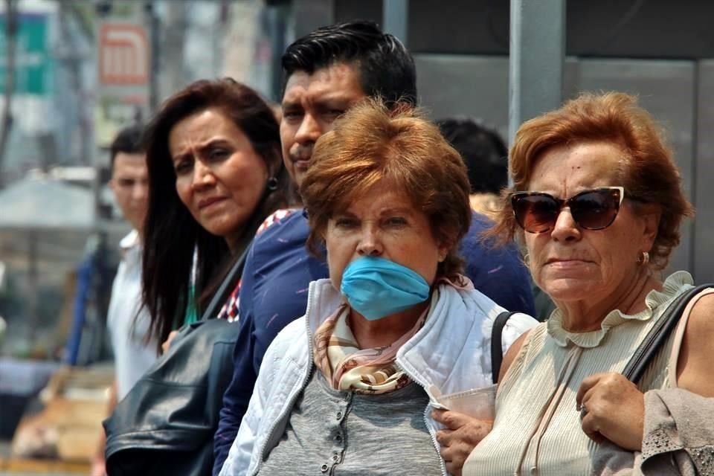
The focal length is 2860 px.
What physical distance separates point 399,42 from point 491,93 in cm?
558

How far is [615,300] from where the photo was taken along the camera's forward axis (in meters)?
5.61

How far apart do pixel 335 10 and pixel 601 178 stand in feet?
26.1

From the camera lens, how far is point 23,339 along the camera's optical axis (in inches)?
1668

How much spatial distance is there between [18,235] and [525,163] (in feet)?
144

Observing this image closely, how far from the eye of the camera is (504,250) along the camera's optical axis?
683 centimetres

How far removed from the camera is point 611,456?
512 centimetres

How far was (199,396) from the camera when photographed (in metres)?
7.61

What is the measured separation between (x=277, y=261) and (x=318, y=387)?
3.71ft

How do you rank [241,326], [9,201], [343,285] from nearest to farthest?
[343,285] < [241,326] < [9,201]

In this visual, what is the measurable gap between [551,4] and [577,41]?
596 centimetres

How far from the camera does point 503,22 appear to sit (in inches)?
518

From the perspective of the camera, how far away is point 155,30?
115 feet

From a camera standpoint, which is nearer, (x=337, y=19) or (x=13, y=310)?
(x=337, y=19)

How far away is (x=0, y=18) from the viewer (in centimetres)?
7219

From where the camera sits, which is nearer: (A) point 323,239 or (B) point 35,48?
(A) point 323,239

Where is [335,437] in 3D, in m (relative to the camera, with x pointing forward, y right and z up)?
(5.95, -0.04, -0.42)

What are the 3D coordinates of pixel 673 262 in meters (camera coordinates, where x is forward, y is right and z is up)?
(12.69, 1.40, -0.11)

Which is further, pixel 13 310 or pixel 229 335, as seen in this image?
pixel 13 310

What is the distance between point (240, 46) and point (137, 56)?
3675 cm

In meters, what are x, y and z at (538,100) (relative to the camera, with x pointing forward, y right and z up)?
(7.02, 0.45, 0.34)

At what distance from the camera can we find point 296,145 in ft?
24.2

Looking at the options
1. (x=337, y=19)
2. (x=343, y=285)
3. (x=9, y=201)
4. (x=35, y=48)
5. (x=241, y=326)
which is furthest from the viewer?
(x=35, y=48)
